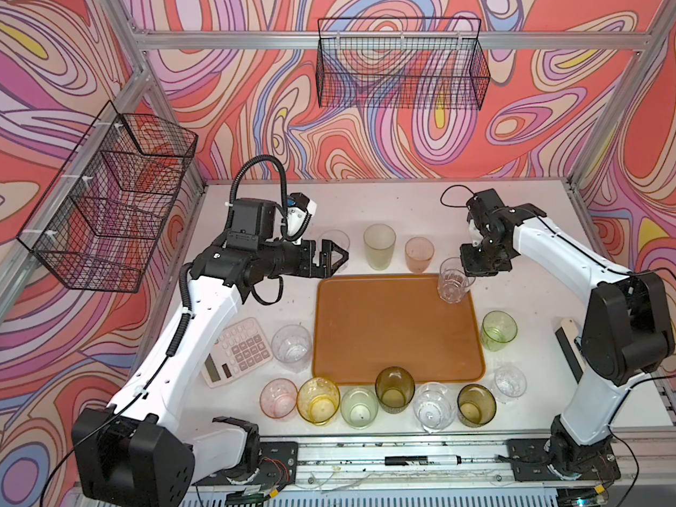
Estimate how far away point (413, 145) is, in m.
1.18
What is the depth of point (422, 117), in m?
1.11
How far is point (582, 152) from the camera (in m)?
1.20
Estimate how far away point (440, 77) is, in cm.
101.8
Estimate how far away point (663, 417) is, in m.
0.81
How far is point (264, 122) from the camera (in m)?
1.11
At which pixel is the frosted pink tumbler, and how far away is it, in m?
(419, 251), 1.018 m
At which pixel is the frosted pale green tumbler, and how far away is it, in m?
(380, 237), 0.977 m
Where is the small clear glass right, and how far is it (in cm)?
(509, 383), 83.4 cm
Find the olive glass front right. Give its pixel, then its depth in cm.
(476, 406), 81.6 cm
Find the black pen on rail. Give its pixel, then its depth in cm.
(389, 461), 75.3 cm
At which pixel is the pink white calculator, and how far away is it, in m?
(242, 347), 0.881 m
